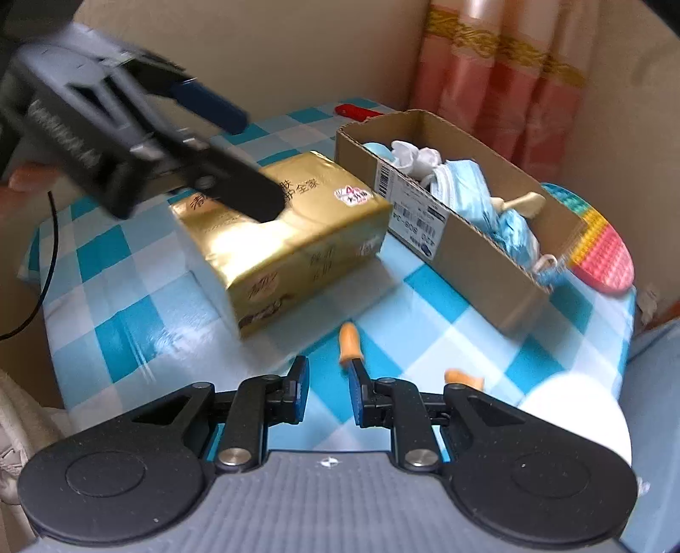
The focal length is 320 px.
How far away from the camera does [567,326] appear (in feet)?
0.803

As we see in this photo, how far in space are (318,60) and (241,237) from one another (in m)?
0.398

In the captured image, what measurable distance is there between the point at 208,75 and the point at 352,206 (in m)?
0.300

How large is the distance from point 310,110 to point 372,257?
1.086 ft

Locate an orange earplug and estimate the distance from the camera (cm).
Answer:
(350, 340), 20.3 cm

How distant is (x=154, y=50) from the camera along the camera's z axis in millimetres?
241

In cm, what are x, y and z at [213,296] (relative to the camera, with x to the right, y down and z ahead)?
(-7.9, 0.2, 20.4)

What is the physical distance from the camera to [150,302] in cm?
22.1

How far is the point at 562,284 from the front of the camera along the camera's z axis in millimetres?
277

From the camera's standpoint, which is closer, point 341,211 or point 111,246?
point 341,211

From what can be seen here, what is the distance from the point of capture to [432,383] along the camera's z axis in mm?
204

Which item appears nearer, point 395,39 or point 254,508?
point 254,508

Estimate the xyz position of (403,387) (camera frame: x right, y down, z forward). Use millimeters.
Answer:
(22, 29, 92)

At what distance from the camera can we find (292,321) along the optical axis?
224 millimetres

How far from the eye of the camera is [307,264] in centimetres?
19.9

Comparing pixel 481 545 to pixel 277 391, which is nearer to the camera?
pixel 481 545

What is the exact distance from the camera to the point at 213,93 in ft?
0.527

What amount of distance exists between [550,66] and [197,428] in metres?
0.820
